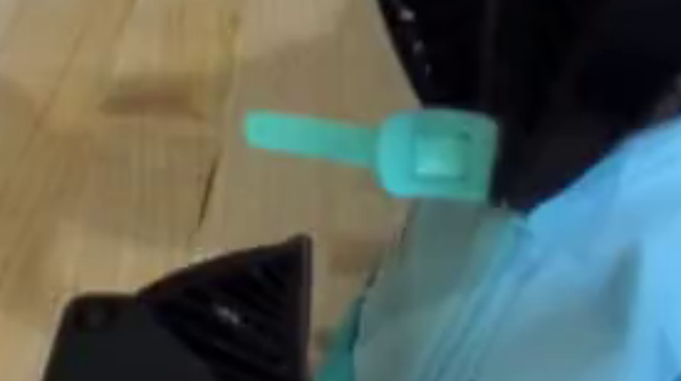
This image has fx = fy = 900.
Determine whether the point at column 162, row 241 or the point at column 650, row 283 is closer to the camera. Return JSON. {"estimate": "point at column 650, row 283"}
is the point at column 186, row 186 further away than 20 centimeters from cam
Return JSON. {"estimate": true}
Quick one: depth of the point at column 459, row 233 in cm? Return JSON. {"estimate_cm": 19.4}
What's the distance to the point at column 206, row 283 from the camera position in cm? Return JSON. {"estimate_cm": 16.6}
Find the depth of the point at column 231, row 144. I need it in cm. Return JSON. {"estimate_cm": 33.0}
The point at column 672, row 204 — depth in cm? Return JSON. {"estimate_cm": 20.6}
